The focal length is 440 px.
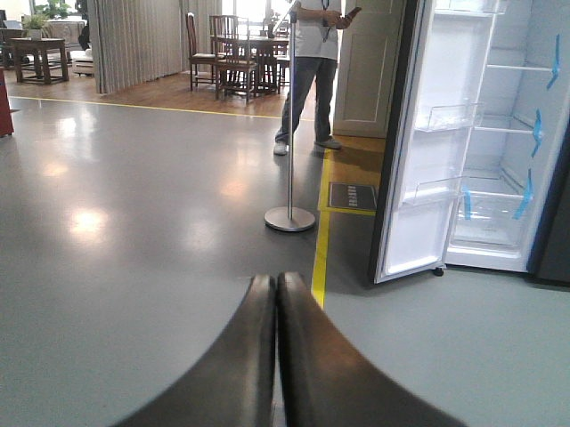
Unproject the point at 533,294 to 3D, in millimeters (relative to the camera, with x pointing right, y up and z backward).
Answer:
(1042, -408, -1780)

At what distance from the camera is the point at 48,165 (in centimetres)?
303.1

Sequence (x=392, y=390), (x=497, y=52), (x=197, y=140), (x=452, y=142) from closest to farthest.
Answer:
(x=392, y=390), (x=452, y=142), (x=497, y=52), (x=197, y=140)

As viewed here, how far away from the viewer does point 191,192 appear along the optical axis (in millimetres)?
2690

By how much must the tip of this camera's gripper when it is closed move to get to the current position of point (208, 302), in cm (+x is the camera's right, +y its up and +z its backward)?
(-24.5, -38.0, -152.9)

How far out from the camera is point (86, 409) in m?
1.186

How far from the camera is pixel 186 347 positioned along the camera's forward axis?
1.424m

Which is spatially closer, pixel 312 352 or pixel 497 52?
pixel 312 352

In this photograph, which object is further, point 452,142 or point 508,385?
point 452,142

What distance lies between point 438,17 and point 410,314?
3.364ft

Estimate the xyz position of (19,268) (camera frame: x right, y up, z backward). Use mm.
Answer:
(-1053, -309, -1831)

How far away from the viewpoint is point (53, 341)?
1.430m

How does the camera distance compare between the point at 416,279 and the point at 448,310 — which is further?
the point at 416,279

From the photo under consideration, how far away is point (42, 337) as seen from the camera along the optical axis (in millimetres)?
1447

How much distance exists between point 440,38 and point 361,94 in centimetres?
270.1

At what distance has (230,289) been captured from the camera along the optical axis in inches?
68.43

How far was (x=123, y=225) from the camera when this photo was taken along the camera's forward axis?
2230 mm

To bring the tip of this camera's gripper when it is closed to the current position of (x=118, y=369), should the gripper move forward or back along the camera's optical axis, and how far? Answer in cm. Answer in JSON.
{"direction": "forward", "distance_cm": 120.4}

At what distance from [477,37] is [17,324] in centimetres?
183.5

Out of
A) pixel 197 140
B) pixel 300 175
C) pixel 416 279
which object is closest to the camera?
pixel 416 279

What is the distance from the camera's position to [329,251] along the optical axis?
2.056 metres

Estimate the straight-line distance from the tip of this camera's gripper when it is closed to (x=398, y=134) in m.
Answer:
1.465

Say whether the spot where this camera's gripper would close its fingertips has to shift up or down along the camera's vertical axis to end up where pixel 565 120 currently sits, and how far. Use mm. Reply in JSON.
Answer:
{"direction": "up", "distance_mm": 307}

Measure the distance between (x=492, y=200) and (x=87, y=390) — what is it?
5.473ft

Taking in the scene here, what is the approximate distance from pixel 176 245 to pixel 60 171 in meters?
1.369

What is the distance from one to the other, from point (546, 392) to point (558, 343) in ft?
0.913

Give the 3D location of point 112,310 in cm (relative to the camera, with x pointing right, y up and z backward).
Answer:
(-58.2, -42.0, -159.4)
